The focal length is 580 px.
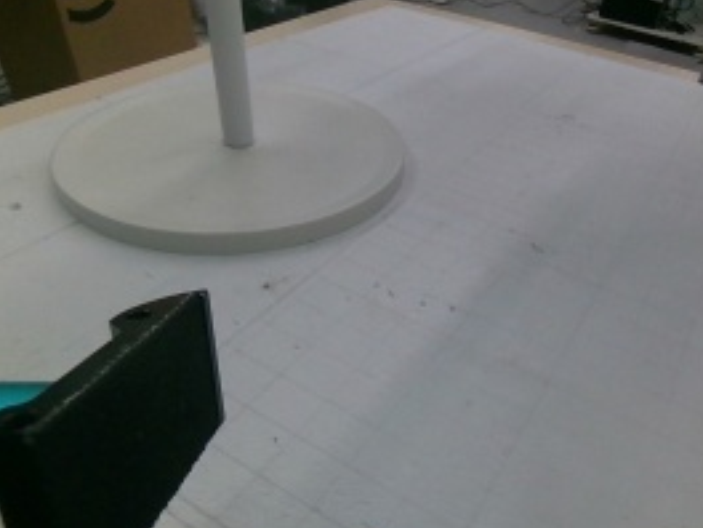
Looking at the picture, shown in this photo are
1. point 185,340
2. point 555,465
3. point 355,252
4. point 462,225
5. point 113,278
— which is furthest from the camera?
point 462,225

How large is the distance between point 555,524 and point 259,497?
10.1 centimetres

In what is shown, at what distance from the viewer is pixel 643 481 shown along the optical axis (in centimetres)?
19.9

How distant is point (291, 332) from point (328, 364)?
26 mm

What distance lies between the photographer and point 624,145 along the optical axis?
0.450 m

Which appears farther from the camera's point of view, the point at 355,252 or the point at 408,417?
the point at 355,252

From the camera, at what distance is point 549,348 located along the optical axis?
25.6 cm

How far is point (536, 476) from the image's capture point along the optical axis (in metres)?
0.202

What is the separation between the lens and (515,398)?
23.2 centimetres

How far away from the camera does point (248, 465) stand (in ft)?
0.681

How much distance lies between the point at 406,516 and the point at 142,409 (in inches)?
5.37

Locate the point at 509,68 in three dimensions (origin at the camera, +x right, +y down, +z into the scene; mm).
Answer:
(168, -206, 599)

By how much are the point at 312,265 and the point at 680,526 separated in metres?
0.202

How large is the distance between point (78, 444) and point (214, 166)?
308 mm

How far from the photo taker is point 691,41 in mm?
2602

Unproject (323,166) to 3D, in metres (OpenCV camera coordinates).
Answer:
(-0.016, -0.060, 0.366)

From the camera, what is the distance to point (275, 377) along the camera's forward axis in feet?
0.791

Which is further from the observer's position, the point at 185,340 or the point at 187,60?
the point at 187,60

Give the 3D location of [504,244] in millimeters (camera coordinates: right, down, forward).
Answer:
(89, -12, 326)

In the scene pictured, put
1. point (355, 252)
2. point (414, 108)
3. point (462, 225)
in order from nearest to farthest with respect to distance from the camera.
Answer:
point (355, 252)
point (462, 225)
point (414, 108)

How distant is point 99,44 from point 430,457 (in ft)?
5.888

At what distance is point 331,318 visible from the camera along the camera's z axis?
10.67 inches

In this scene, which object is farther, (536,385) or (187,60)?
(187,60)
